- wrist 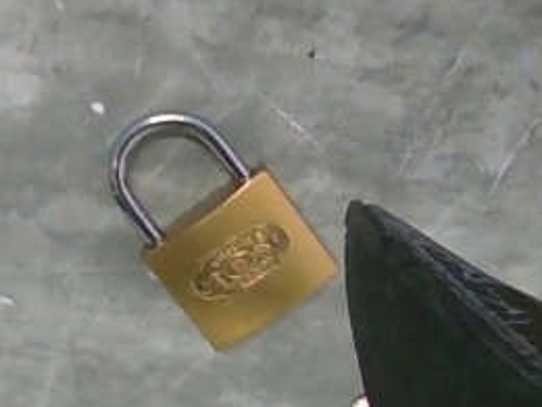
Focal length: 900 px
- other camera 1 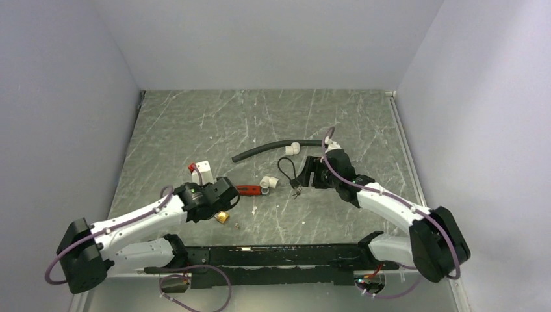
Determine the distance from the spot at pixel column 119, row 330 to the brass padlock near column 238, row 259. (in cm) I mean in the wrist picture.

Just about 3.9 cm.

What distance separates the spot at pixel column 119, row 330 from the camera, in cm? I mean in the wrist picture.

It's roughly 23.1 cm from the lens.

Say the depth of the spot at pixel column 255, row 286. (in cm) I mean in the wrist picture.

Close to 21.8 cm.

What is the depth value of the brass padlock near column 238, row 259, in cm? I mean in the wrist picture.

Maybe 21.6 cm.

